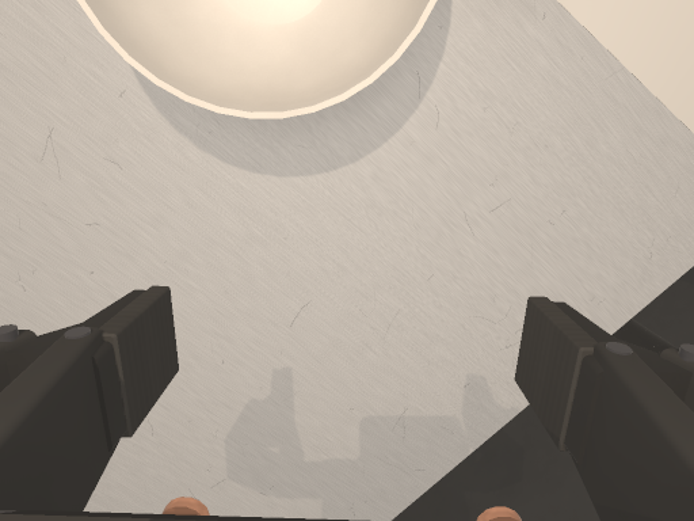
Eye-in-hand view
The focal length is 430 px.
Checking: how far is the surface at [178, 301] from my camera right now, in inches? 12.2
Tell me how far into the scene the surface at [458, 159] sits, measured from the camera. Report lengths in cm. 28.4
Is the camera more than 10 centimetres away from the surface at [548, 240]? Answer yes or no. yes
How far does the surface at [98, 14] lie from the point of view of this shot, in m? 0.196
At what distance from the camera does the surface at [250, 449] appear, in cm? 35.0
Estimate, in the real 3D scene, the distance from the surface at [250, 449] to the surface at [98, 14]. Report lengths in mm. 312
